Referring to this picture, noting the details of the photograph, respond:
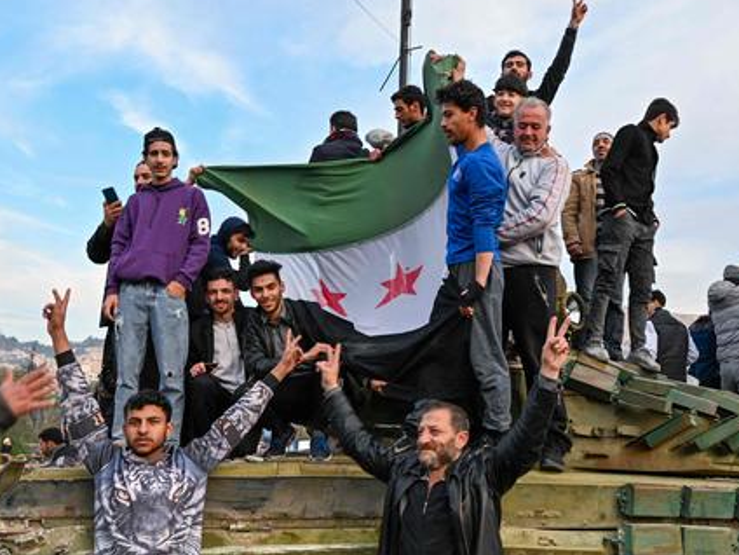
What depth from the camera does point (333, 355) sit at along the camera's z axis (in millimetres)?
4859

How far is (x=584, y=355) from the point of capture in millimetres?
6168

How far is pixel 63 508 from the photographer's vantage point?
496 centimetres

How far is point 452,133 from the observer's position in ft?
16.5

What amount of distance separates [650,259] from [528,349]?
2156 mm

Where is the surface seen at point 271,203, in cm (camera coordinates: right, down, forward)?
(-81, -61, 742)

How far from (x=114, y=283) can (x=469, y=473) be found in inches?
120

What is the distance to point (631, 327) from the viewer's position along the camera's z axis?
22.9ft

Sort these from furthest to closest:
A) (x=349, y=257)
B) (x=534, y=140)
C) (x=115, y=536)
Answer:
(x=349, y=257) > (x=534, y=140) > (x=115, y=536)

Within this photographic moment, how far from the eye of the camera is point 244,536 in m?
5.01

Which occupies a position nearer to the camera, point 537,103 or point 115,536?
point 115,536

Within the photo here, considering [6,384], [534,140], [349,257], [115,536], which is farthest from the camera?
[349,257]

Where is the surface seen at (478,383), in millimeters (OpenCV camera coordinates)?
(629, 608, 5090)

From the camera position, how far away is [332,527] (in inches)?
202

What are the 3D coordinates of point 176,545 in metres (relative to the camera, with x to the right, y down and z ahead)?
(-0.90, 1.26, 4.26)

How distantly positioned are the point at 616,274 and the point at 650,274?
435 mm

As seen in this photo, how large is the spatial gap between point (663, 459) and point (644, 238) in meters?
1.76

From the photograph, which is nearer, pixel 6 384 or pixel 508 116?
pixel 6 384

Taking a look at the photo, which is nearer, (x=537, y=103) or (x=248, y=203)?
(x=537, y=103)

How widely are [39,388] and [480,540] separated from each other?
1.85m

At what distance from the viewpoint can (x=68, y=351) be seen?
482 cm

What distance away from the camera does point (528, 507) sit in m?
5.25

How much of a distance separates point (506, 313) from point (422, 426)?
1.69 meters
